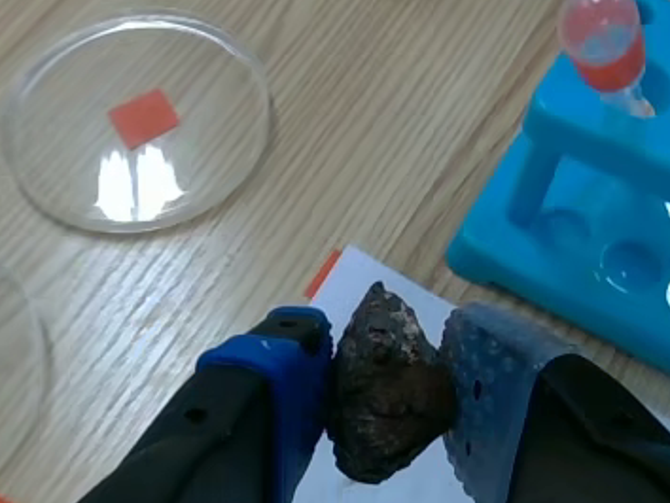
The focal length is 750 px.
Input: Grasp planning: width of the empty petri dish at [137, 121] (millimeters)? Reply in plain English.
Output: The empty petri dish at [137, 121] has a width of 93 mm.
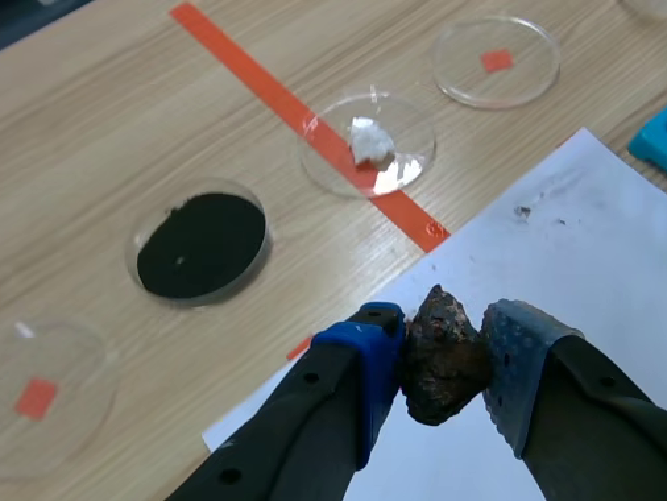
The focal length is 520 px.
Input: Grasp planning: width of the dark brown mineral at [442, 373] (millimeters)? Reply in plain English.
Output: The dark brown mineral at [442, 373] has a width of 25 mm.
